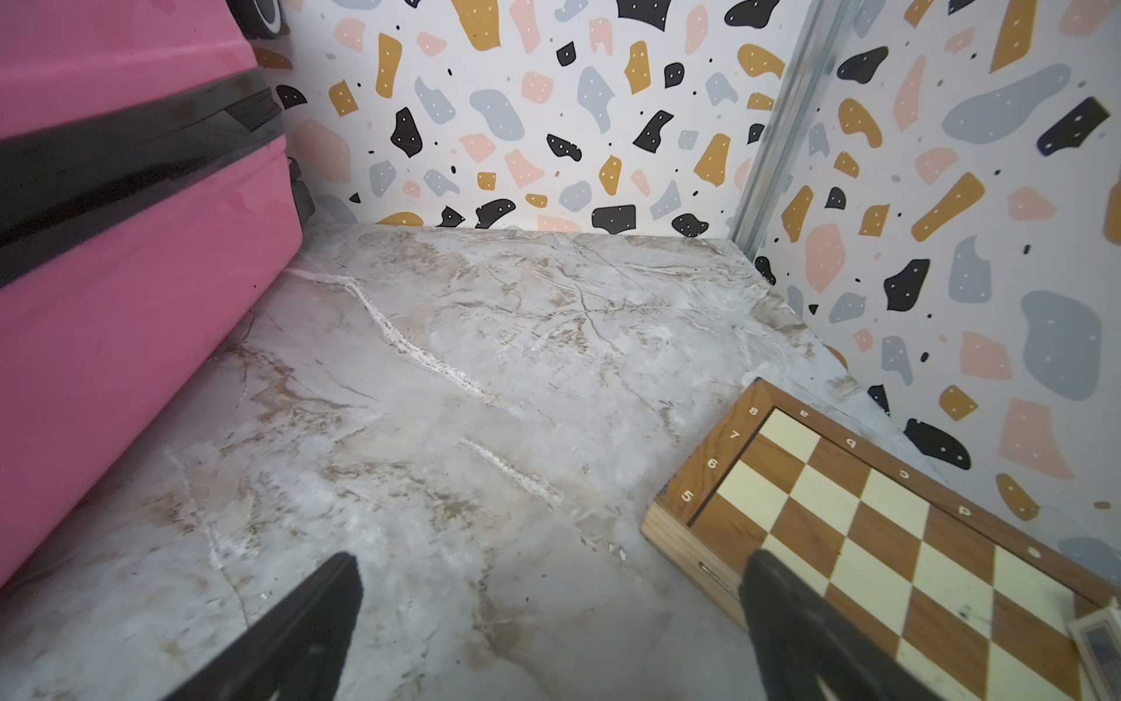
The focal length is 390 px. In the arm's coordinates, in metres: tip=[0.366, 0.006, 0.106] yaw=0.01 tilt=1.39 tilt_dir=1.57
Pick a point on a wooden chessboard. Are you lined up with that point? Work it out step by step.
Wooden chessboard: pixel (909, 547)
Going straight down, the gripper lands at: (536, 695)
Offset right in the picture ≈ 0.163 m
Offset up in the picture ≈ 0.045 m
Picture right, in the arm's axes = (cos(yaw), sin(yaw)) = (cos(0.01), sin(0.01)) = (1.000, 0.010)
Picture up, in the arm's axes = (-sin(yaw), cos(yaw)) = (-0.010, 1.000)
Move = offset right · picture right + offset up · picture up = 0.163 · (1.000, 0.010) + 0.045 · (-0.010, 1.000) = (0.163, 0.047) m
New position = tip + move = (0.366, 0.006) + (0.163, 0.047) = (0.529, 0.053) m
Length of the move = √(0.163² + 0.047²) = 0.170 m
Lined up (within 0.02 m)? 0.170 ≥ 0.02, so no
